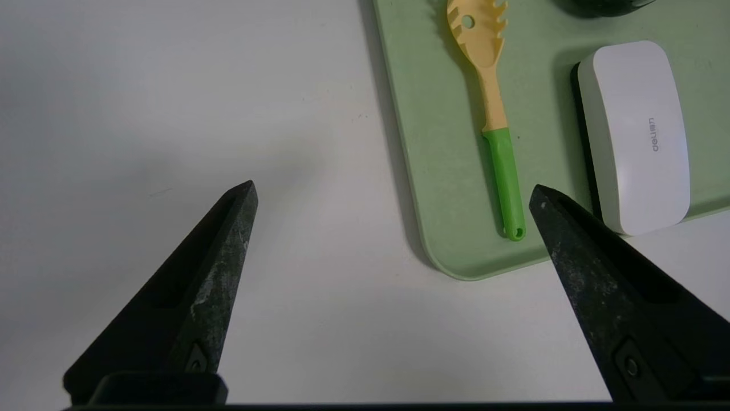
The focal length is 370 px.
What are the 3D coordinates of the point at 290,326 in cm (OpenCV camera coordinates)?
(-4.6, 7.4, 22.8)

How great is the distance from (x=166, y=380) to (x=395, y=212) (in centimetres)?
19.0

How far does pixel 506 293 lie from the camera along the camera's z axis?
10.14 inches

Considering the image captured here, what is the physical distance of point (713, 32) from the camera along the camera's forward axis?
0.290 m

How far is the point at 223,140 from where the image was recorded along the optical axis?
219 millimetres

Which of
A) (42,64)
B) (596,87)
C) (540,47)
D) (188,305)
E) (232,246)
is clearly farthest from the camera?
(540,47)

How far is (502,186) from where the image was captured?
0.796ft

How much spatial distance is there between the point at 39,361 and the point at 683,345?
0.915ft

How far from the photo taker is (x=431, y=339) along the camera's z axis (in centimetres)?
24.7

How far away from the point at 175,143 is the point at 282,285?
105 millimetres

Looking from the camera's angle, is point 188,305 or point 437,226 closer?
point 188,305

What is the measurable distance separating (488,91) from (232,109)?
0.528 ft

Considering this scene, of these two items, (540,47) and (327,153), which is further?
(540,47)

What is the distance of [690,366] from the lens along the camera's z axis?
0.064 meters

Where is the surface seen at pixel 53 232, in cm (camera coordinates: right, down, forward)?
(-17.2, 1.3, 20.1)

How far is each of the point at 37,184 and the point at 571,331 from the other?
355 mm

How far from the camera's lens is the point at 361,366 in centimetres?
23.7

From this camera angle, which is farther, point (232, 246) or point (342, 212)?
point (342, 212)

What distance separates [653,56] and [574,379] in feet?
0.772

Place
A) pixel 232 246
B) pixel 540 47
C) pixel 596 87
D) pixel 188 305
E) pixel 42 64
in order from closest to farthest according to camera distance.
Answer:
pixel 188 305
pixel 232 246
pixel 42 64
pixel 596 87
pixel 540 47

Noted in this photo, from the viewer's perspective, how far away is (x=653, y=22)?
0.279 metres

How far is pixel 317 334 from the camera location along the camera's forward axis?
0.759 ft

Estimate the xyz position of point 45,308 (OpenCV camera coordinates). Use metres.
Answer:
(-0.176, 0.055, 0.201)
